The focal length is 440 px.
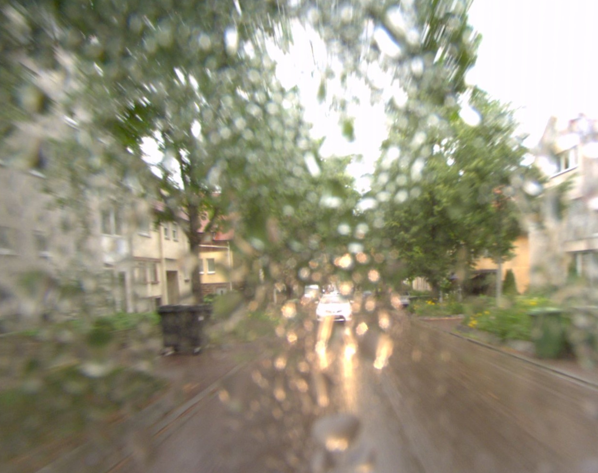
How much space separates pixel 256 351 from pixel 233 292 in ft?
66.5

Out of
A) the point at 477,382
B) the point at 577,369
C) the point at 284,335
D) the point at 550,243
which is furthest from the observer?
the point at 550,243

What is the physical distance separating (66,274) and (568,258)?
77.9 feet

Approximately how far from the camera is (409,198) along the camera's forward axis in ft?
79.5

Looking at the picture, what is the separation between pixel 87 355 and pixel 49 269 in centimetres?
510

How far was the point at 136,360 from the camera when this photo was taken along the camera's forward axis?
38.0ft

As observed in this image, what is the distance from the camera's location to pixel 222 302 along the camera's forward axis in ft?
102

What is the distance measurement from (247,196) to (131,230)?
9.58m

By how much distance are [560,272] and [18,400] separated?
25.7 m

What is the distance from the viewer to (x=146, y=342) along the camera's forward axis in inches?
586

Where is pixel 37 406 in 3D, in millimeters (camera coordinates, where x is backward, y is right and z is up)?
(-5130, -3026, -2004)

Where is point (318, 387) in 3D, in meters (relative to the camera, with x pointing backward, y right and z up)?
(-7.35, 0.34, -2.66)

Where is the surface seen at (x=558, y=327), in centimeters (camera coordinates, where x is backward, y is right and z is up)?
(-832, 530, -184)

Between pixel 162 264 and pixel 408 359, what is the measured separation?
1937 centimetres

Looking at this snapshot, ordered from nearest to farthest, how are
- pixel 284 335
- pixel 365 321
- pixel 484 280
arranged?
pixel 284 335, pixel 365 321, pixel 484 280

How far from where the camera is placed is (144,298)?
23.3 metres

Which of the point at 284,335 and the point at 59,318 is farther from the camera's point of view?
the point at 284,335

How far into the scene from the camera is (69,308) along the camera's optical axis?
13.9m

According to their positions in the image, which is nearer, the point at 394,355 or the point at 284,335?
the point at 394,355

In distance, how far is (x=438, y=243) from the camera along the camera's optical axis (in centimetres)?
2378

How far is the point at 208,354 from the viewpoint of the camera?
11.9 m

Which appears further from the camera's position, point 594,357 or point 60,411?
point 594,357

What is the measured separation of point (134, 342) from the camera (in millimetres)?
14148
